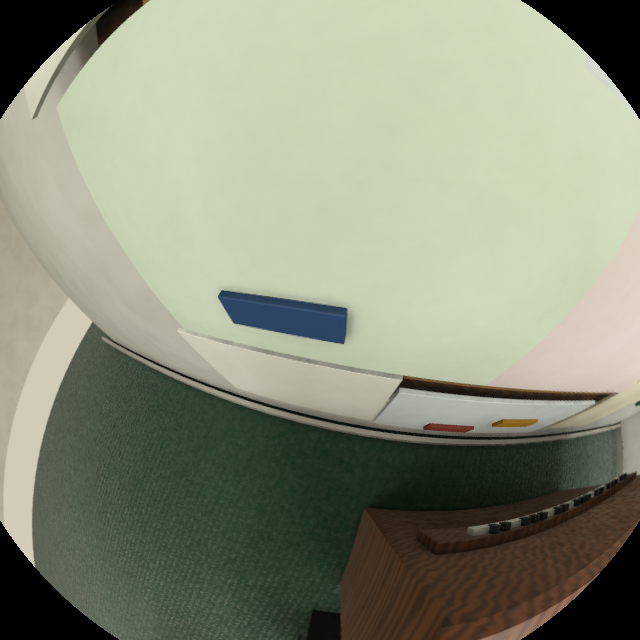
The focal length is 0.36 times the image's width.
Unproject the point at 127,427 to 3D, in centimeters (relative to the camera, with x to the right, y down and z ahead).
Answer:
(-161.1, 89.9, 126.8)

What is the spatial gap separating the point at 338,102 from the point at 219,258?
187mm

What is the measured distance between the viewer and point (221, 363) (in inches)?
21.43

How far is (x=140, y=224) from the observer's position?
196 millimetres

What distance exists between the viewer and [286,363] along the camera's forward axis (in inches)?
16.29

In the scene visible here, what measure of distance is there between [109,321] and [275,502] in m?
1.62

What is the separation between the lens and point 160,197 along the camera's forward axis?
0.533ft

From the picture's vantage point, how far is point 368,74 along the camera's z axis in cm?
6.8

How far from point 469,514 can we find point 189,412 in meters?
1.93

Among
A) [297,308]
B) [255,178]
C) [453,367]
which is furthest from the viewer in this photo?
[453,367]

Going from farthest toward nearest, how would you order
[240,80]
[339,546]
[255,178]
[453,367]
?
[339,546]
[453,367]
[255,178]
[240,80]

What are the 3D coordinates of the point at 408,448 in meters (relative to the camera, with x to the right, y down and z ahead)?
(0.545, 0.791, 1.174)

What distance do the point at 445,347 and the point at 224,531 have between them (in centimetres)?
161.9

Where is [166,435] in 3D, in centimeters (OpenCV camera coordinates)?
(-113.5, 85.4, 126.3)

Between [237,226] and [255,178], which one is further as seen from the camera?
[237,226]

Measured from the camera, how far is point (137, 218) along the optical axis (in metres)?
0.19

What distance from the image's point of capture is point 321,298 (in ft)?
0.77

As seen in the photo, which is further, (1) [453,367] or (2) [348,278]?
(1) [453,367]

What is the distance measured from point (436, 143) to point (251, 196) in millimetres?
135

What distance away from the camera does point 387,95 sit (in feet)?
0.25

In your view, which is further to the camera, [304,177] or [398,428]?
[398,428]

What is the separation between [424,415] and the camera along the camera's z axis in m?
0.51

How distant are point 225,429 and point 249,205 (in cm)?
152.6
